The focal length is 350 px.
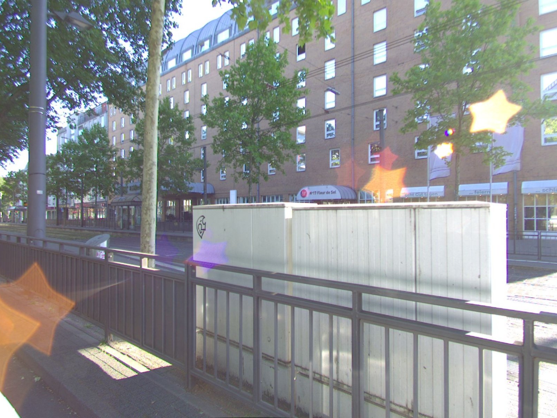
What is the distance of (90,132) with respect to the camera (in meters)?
36.9

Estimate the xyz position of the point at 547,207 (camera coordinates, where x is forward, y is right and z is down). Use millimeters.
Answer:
(23330, 16988, -88)

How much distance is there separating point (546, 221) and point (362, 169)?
1417 centimetres

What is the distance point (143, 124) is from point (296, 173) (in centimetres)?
3157

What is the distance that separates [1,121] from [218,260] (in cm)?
1586

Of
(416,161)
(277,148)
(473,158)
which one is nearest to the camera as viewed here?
(277,148)

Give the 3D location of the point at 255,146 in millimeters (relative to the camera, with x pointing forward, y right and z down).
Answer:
(20017, -1360, -3491)

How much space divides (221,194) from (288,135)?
80.3ft

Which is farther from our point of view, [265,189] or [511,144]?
[265,189]

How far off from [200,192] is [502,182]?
2067 cm

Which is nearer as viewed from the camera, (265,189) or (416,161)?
(416,161)

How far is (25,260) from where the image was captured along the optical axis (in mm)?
5367

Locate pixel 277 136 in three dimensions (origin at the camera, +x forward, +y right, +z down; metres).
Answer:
(19.06, -0.07, -3.85)

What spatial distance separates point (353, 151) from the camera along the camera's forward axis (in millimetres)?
31521

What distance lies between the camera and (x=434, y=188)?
27.1 metres

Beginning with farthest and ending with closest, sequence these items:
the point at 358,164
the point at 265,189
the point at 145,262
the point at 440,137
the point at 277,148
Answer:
the point at 265,189, the point at 358,164, the point at 277,148, the point at 440,137, the point at 145,262

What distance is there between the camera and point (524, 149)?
78.4ft

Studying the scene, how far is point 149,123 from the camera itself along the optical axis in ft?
13.4

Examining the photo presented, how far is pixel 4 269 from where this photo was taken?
627 centimetres

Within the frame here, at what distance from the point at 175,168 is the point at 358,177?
15.9m

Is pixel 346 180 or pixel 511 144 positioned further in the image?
pixel 346 180

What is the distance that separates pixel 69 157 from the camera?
1700 inches

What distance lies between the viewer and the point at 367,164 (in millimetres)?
30704
